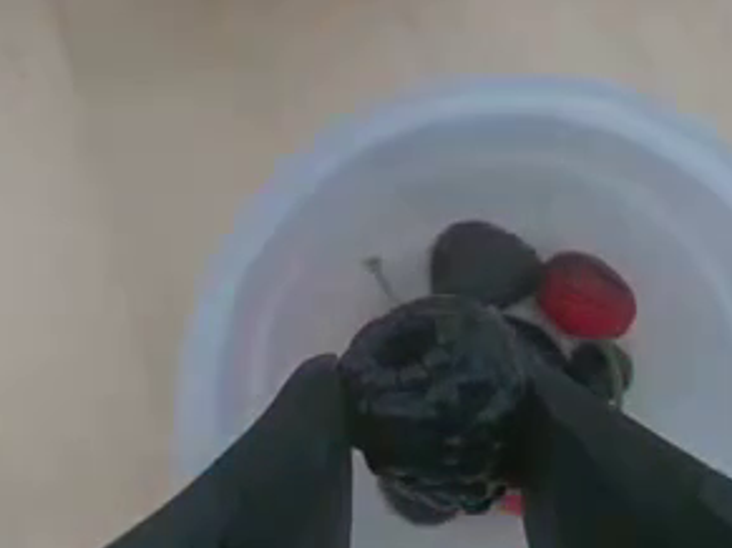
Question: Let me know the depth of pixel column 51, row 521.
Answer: 21.3 centimeters.

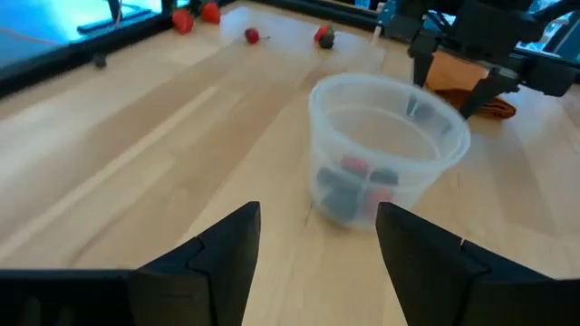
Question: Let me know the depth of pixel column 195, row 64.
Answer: 41.2 centimeters.

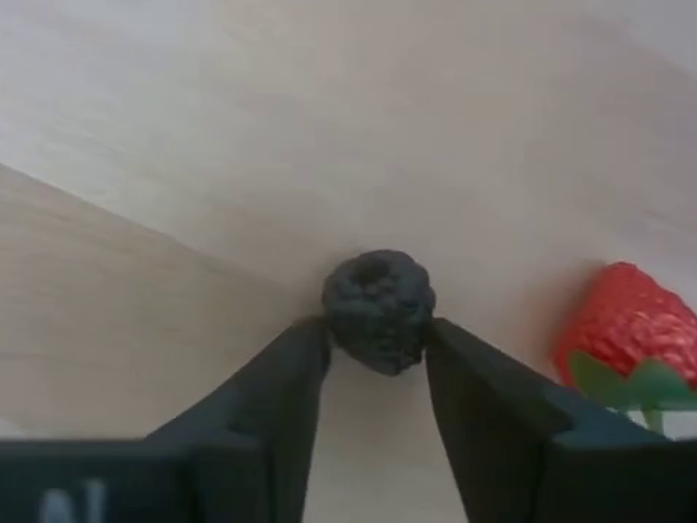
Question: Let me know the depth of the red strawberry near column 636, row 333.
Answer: 9.5 centimeters.

